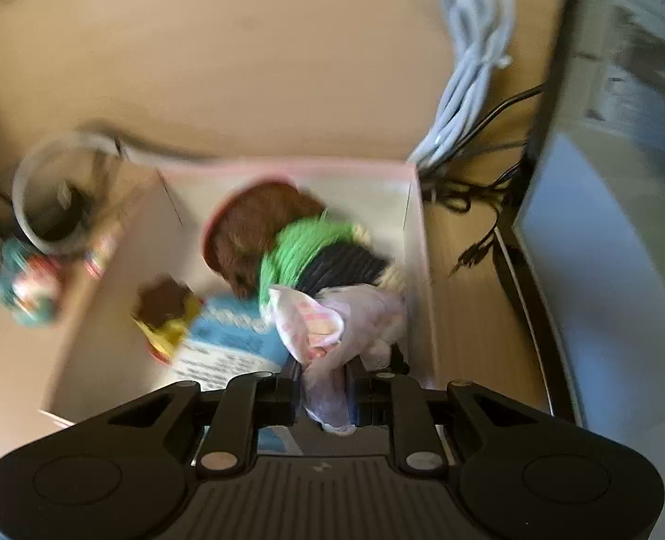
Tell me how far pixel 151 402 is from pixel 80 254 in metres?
0.288

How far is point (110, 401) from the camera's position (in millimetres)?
171

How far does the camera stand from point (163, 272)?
0.237 m

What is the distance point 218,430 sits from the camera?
2.55 inches

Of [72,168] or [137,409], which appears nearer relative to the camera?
[137,409]

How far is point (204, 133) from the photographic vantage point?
25.3 centimetres

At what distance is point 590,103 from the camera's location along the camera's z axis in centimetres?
12.6

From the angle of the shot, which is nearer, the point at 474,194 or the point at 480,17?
the point at 480,17

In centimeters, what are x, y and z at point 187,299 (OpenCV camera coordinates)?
(-8.9, 1.8, 20.2)

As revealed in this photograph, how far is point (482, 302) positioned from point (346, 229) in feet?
0.393

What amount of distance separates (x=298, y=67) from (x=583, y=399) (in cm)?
27.7

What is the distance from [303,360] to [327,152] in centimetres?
19.9

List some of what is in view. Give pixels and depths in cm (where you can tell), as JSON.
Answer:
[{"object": "open pink box", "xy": [293, 164], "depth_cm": 23.2}, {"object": "crumpled pink checked pouch", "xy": [335, 321], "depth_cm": 12.5}, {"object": "computer case", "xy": [597, 195], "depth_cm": 13.6}, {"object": "coiled cable", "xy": [60, 190]}, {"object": "blue packet", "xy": [232, 330], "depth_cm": 18.2}]

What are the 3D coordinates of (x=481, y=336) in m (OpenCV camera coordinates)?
(0.103, 0.045, 0.221)

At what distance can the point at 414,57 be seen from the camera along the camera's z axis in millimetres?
207

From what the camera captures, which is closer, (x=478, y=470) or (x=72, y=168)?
(x=478, y=470)

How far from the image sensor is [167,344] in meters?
0.188

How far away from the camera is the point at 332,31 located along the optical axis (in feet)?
0.637
